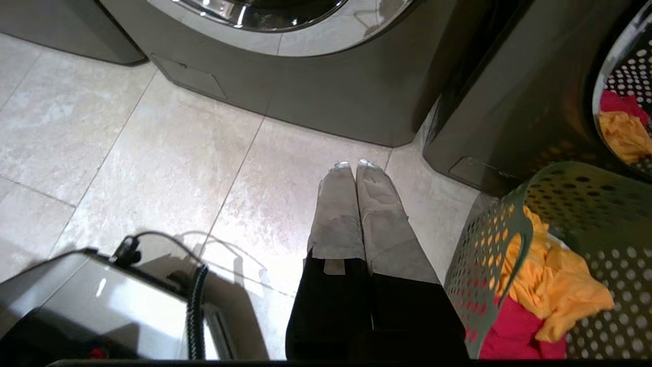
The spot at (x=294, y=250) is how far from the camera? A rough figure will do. 30 inches
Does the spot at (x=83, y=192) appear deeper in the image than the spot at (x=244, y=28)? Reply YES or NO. YES
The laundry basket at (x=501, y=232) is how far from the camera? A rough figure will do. 20 inches
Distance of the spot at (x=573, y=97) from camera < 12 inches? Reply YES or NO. NO
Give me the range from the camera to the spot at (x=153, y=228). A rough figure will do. 31 inches
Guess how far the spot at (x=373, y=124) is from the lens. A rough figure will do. 28 inches
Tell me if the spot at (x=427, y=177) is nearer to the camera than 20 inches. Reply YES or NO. NO
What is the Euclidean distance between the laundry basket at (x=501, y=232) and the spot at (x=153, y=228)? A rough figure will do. 29 inches
